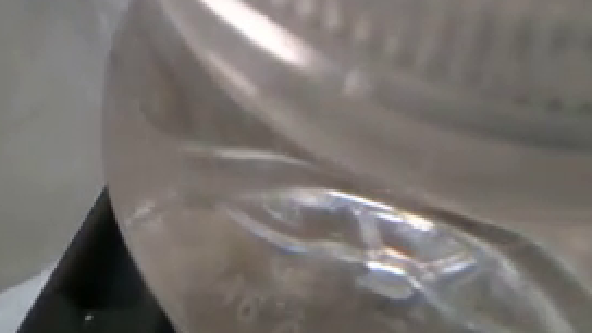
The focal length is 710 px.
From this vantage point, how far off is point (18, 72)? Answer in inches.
9.9
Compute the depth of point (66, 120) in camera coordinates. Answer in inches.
10.1
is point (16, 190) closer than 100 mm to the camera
no
